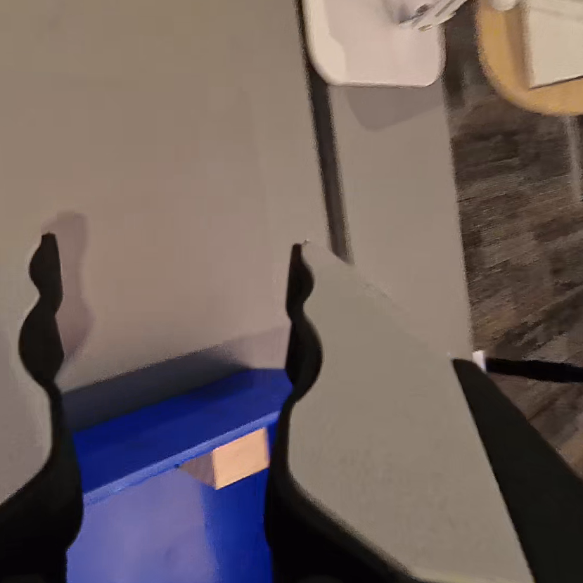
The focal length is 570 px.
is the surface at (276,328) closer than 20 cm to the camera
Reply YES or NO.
NO.
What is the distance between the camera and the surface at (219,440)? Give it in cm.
23.6 cm.
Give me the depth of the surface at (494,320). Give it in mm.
2171 mm.
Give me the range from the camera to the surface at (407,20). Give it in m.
0.482 m.
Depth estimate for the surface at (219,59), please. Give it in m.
0.360 m.
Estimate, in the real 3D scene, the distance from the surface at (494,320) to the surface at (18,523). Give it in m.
2.224 m.
